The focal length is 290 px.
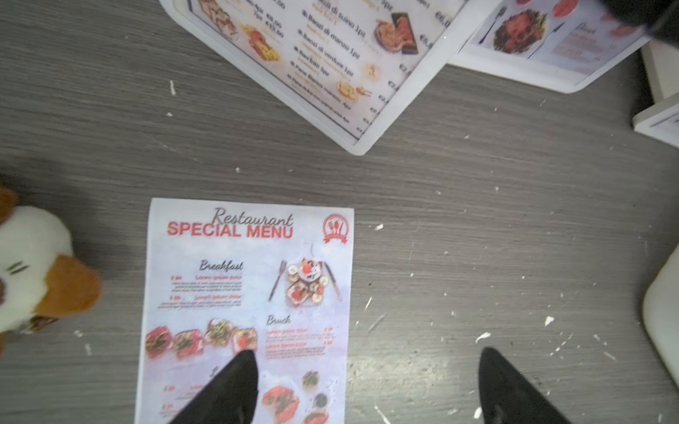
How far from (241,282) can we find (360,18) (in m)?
0.171

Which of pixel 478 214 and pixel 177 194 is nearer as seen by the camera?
pixel 177 194

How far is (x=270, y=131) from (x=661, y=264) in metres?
0.430

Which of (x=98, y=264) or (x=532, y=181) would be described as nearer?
(x=98, y=264)

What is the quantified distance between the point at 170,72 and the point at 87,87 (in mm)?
49

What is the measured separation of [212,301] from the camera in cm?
20.4

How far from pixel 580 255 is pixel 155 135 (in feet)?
1.252

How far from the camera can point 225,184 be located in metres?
0.210

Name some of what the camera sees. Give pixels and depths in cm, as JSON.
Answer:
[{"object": "loose SPECIAL MENU sheet", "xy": [246, 295], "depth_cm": 20.8}]

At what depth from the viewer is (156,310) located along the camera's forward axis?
0.648 feet

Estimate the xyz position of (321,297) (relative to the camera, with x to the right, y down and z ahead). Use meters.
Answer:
(-0.012, 0.060, 0.218)

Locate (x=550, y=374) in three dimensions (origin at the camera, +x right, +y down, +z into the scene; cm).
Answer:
(19.8, 14.3, 25.5)

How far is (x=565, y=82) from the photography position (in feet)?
0.848

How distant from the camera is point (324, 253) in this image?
0.715 feet

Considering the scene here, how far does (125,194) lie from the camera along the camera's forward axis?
0.198m

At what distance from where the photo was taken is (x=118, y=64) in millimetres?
200

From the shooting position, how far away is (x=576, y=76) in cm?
25.1
